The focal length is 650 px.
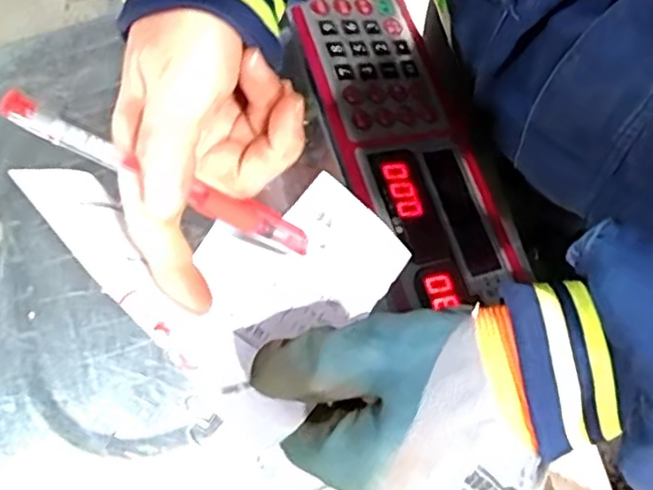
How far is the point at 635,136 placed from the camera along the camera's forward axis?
1.032ft

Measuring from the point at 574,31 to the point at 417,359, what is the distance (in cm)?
18.9

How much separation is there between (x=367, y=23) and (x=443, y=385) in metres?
0.280

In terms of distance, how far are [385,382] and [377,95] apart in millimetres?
222

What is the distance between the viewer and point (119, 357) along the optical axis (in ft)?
1.165

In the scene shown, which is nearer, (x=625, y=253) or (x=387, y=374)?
(x=625, y=253)

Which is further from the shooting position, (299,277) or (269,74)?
(299,277)

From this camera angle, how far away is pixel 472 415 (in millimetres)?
238

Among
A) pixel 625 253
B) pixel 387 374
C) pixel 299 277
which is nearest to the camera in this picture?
pixel 625 253

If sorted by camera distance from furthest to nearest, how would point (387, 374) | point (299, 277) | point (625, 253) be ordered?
point (299, 277)
point (387, 374)
point (625, 253)

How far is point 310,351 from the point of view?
0.926 feet

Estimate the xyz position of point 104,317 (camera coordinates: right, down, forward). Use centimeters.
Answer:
(-11.2, 3.4, 36.1)

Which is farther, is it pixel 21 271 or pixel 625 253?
pixel 21 271

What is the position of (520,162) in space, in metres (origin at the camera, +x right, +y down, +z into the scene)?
(0.140, -0.060, 0.447)

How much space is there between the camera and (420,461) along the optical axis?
24.4 cm

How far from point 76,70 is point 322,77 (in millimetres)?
147

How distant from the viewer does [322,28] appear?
418 mm

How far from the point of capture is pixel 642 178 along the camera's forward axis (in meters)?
0.344

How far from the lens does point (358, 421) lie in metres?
0.258

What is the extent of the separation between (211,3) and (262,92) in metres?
0.043

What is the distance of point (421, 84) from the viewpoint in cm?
43.1

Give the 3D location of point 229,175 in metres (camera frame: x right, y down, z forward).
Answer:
(-0.040, -0.032, 0.287)

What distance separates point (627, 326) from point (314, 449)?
12.7cm
